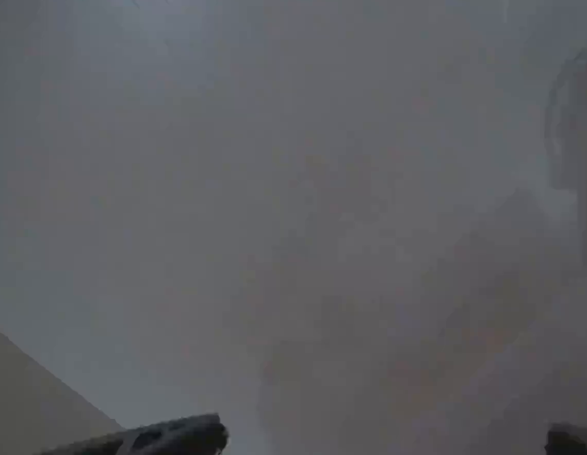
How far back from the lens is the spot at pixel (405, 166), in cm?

Around 49.1 centimetres.

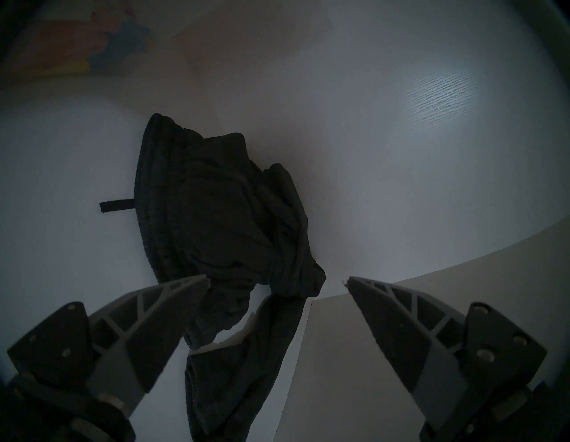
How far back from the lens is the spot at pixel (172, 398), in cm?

Around 16.1 centimetres.

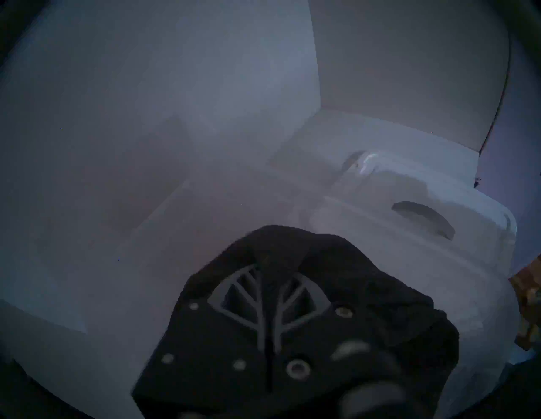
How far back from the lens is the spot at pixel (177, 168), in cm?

Around 41.5 centimetres.

